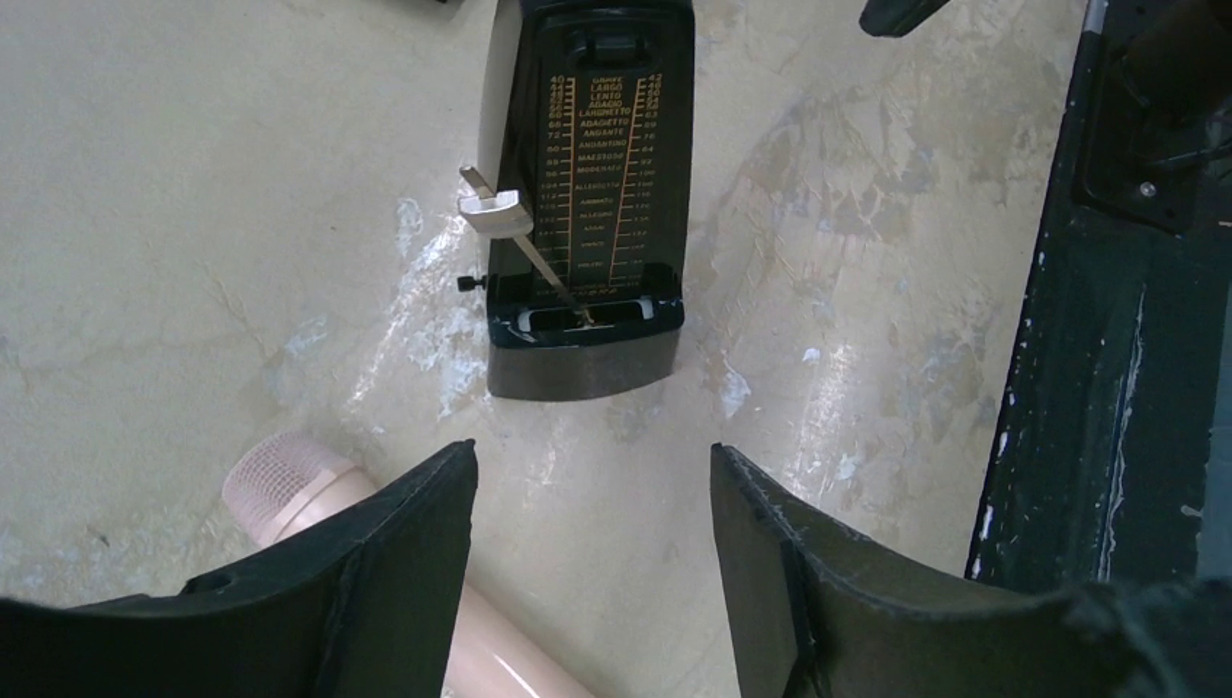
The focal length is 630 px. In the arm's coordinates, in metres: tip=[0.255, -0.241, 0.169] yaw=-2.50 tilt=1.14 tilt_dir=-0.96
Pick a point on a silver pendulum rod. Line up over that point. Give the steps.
Silver pendulum rod: at (472, 175)
Spot straight below the gripper: (579, 502)
Error right in the image ≈ -0.030 m
Error up in the image ≈ 0.062 m
Image right, in the arm's axes = (cos(yaw), sin(yaw)) = (cos(-2.50), sin(-2.50)) = (-0.801, -0.598)
Image up, in the arm's axes = (-sin(yaw), cos(yaw)) = (0.598, -0.801)
Move = error right · image right + error up · image up = -0.030 · (-0.801, -0.598) + 0.062 · (0.598, -0.801) = (0.061, -0.032) m
New position = tip + move = (0.255, -0.241) + (0.061, -0.032) = (0.316, -0.273) m
Distance to move = √(0.061² + (-0.032)²) = 0.069 m
Lined up already (within 0.02 m)? 0.069 ≥ 0.02, so no
